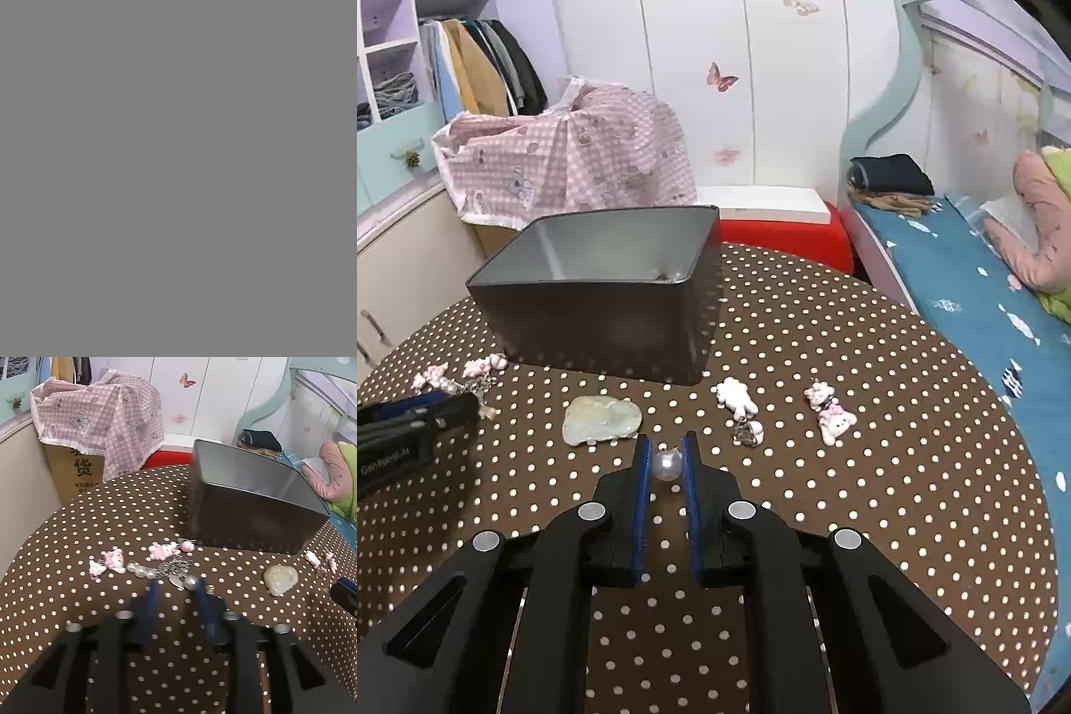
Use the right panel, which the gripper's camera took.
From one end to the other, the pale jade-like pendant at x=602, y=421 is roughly 4 cm.
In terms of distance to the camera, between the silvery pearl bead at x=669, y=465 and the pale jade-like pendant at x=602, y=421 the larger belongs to the pale jade-like pendant.
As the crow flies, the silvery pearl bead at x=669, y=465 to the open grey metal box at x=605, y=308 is 8 cm.
